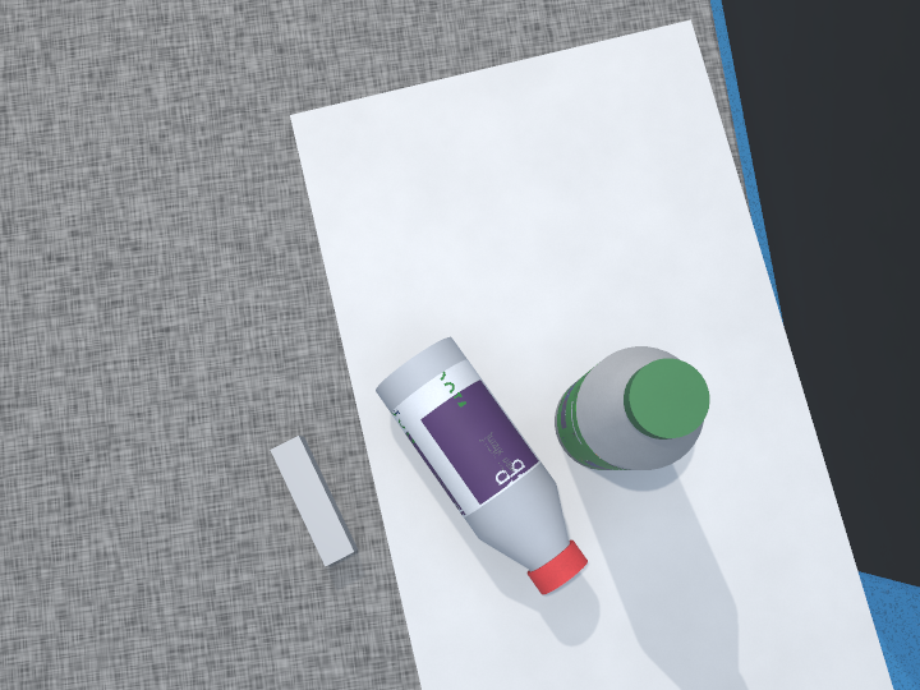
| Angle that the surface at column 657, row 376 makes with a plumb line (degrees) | 90 degrees |
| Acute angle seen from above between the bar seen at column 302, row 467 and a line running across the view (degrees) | 63 degrees |
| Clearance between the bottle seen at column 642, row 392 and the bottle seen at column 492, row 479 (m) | 0.016 meters |
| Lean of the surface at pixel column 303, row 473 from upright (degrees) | 90 degrees |
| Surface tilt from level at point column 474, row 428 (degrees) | 14 degrees |
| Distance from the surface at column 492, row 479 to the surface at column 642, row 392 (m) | 0.134 meters |
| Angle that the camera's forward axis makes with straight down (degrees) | 8 degrees |
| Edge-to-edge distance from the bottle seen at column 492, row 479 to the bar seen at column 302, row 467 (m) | 0.050 meters |
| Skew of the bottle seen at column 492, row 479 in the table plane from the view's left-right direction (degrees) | 55 degrees |
